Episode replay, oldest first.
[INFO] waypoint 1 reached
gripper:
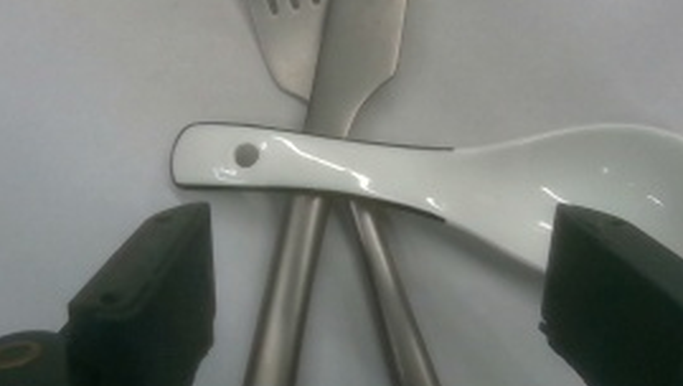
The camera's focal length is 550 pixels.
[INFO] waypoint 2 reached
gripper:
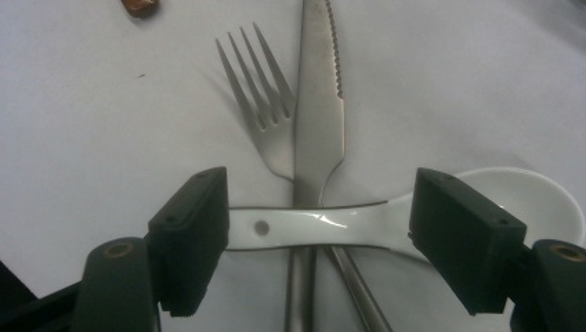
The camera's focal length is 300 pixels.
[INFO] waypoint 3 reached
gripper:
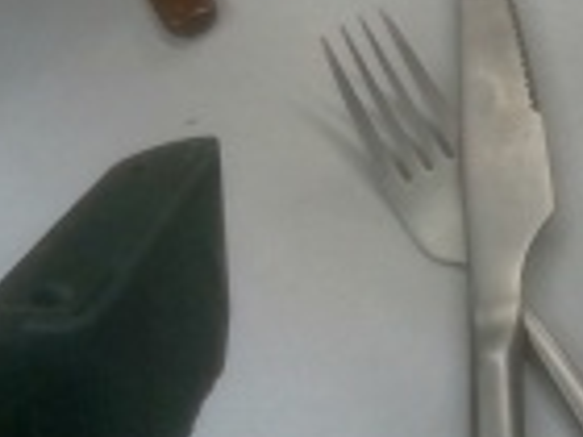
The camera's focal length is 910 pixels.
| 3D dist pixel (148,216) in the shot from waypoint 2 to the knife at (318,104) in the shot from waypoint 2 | 8.8 centimeters |
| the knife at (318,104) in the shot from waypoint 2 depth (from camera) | 12.7 centimeters |
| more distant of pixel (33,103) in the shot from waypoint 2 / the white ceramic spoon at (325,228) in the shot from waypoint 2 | pixel (33,103) in the shot from waypoint 2 |
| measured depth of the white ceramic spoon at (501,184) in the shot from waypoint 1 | 13.8 centimeters |
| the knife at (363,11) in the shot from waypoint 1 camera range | 14.4 centimeters |
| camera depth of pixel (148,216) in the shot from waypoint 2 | 13.0 centimeters |
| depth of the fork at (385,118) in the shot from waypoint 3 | 22.8 centimeters |
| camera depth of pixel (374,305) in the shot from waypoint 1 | 14.0 centimeters |
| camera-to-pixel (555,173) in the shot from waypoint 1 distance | 14.1 centimeters |
